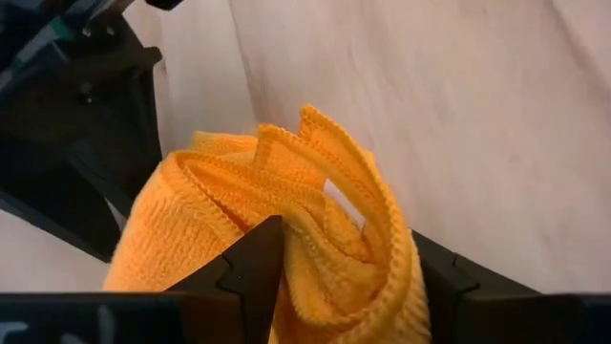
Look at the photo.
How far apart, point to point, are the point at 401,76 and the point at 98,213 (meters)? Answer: 0.16 meters
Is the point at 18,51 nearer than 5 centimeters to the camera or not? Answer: nope
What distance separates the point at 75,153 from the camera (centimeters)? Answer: 11 centimeters
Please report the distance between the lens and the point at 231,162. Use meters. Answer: 0.12 meters
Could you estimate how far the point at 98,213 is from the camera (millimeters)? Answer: 160 millimeters
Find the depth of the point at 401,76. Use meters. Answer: 0.14 meters
